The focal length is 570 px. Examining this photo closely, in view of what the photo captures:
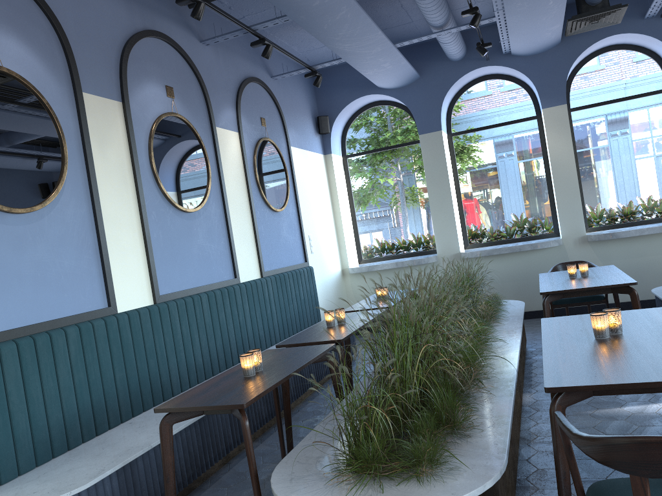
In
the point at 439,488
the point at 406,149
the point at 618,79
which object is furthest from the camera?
the point at 406,149

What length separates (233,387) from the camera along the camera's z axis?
2898 mm

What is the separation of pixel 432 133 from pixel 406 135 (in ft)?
2.23

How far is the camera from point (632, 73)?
743 centimetres

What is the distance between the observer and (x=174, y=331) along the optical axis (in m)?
4.36

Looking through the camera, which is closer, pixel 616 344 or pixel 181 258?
pixel 616 344

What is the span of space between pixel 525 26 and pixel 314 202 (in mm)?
3307

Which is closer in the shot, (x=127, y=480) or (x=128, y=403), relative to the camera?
(x=127, y=480)

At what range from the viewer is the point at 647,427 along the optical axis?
3.48 meters

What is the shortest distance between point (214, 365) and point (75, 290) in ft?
5.01

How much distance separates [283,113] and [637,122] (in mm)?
4587

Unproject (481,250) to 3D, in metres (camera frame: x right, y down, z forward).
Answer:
(1.95, 0.04, 7.44)

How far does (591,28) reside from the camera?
22.2ft

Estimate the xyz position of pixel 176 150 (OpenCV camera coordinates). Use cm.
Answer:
(-130, -83, 484)

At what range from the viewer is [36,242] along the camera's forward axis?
338 cm

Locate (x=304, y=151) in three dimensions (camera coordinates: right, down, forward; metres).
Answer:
(-0.35, -1.29, 7.66)

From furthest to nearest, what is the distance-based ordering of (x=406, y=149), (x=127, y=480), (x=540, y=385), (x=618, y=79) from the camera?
(x=406, y=149), (x=618, y=79), (x=540, y=385), (x=127, y=480)

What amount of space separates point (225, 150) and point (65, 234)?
2.32m

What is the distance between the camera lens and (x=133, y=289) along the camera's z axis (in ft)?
13.5

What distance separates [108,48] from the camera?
4.23 m

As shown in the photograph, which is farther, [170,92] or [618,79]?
[618,79]

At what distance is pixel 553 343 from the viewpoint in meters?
2.79

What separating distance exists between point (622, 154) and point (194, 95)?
18.3 ft
